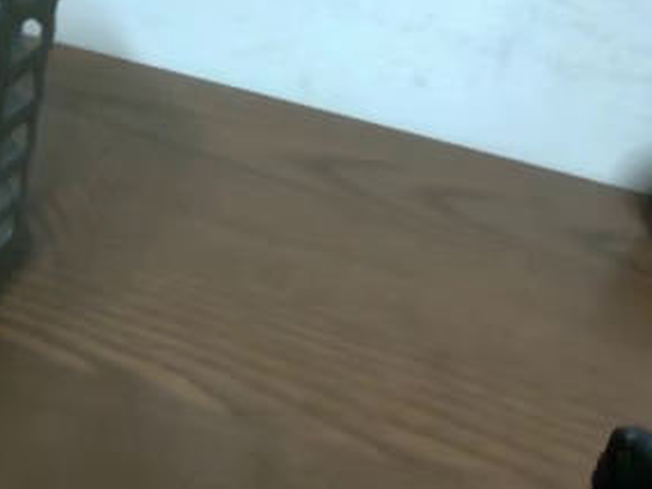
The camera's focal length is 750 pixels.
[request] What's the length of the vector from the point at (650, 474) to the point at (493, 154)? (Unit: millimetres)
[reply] 553 mm.
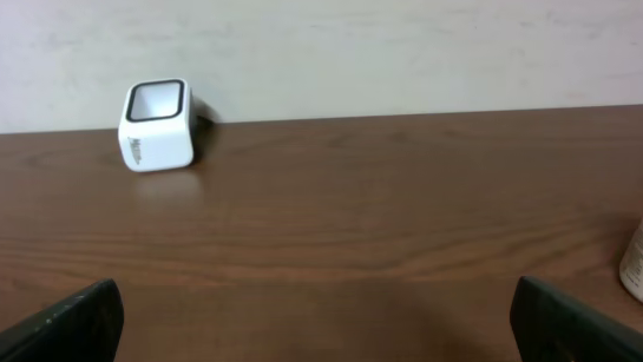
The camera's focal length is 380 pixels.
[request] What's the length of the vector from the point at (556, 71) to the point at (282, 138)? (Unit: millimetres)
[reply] 424 mm.
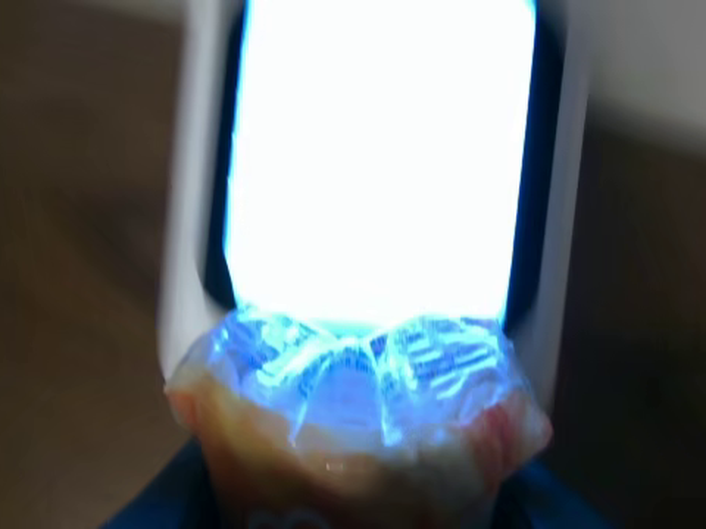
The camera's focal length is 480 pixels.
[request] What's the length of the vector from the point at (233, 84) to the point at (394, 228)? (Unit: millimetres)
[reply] 47 mm.
